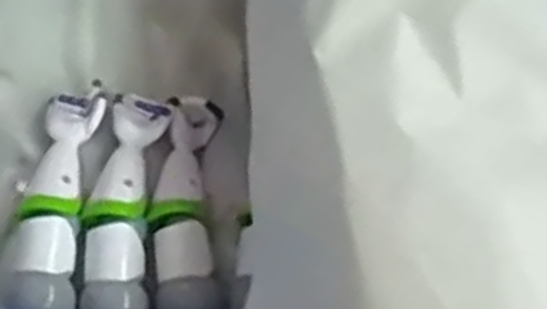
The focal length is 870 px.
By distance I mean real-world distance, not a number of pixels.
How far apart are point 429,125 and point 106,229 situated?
173 millimetres

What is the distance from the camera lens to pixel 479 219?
369 millimetres

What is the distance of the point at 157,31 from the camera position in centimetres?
52.6

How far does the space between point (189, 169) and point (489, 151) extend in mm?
167

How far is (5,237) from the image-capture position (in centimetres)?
45.2

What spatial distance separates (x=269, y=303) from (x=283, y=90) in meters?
0.101

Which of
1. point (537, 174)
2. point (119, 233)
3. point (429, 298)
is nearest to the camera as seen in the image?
point (429, 298)

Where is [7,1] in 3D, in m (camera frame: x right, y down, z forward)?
(-0.153, -0.088, 0.492)

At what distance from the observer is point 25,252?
17.11 inches

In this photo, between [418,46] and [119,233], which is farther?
[119,233]

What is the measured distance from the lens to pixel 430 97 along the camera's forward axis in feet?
1.298

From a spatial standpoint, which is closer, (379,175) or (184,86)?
(379,175)

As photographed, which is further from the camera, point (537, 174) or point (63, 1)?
point (63, 1)

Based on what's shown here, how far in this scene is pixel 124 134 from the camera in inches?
18.73

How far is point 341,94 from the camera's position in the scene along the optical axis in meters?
0.386

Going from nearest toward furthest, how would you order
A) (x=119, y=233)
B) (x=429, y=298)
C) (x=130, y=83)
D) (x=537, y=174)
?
(x=429, y=298) < (x=537, y=174) < (x=119, y=233) < (x=130, y=83)

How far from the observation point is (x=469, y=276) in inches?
13.95

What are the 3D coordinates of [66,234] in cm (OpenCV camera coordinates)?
(-10.8, 4.2, 44.6)

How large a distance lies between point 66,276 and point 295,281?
4.99 inches

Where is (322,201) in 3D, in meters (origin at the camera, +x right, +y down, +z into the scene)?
(0.021, 0.021, 0.385)

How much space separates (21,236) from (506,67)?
24.9 centimetres

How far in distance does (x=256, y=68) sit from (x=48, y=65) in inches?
5.12

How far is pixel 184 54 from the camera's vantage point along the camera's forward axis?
1.730ft
